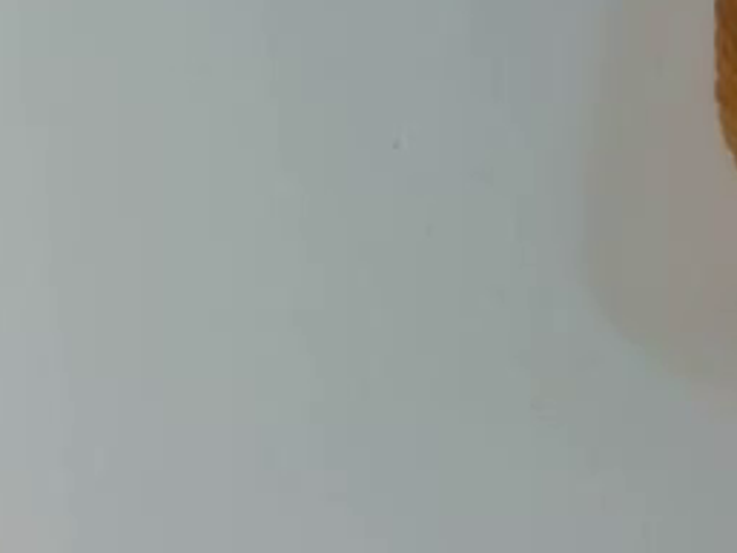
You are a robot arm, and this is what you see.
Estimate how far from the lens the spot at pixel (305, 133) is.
527 millimeters.

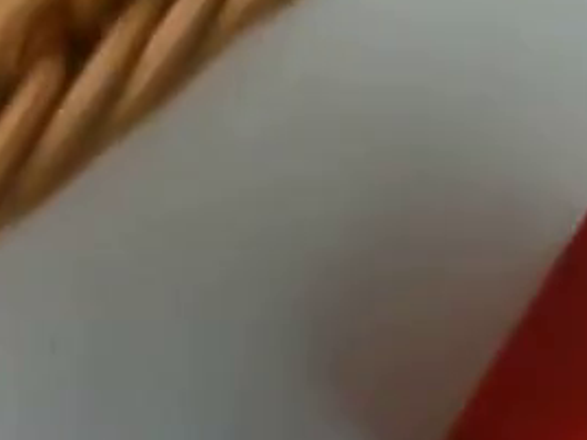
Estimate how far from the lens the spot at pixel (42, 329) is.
208 millimeters.

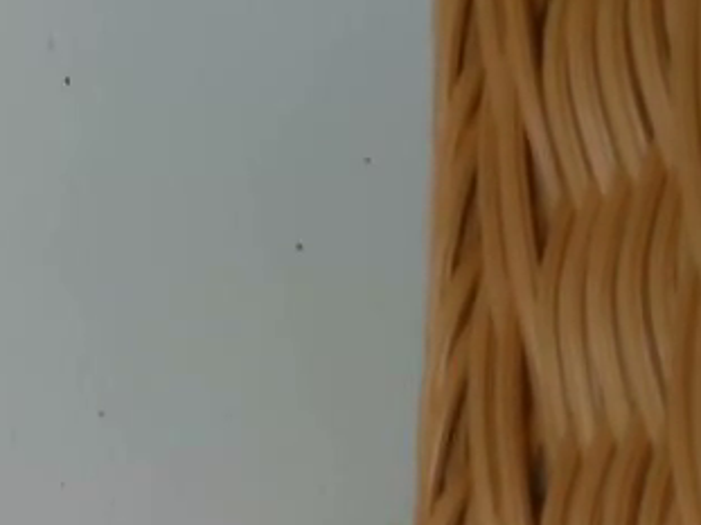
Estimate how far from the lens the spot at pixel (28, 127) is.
239 millimeters.

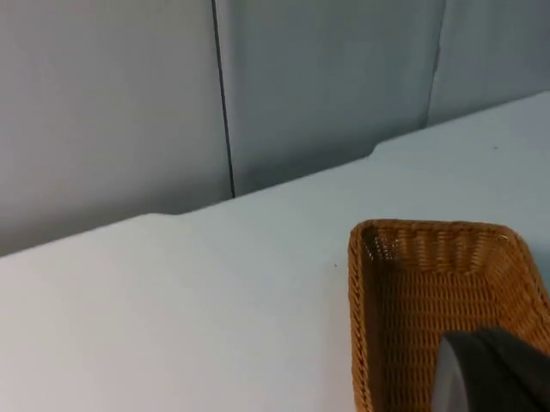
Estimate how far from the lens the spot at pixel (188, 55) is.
731 millimeters.

